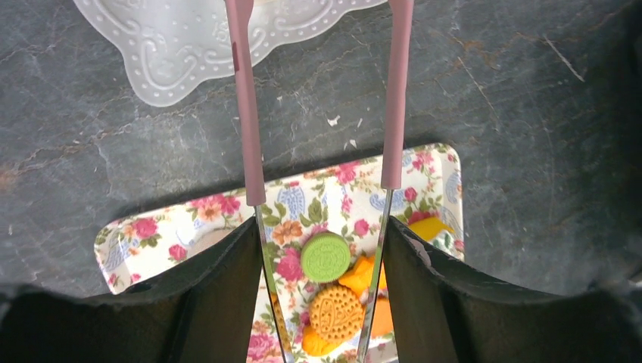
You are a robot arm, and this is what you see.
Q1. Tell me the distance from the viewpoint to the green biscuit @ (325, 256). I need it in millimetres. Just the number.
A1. 282

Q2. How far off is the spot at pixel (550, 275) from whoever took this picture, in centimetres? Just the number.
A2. 37.8

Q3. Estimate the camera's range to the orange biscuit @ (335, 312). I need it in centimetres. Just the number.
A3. 28.7

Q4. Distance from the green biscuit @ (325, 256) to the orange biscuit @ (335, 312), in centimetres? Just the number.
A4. 5.2

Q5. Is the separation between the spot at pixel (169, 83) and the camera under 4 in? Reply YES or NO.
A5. NO

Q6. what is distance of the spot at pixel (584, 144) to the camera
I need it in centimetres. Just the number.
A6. 33.8

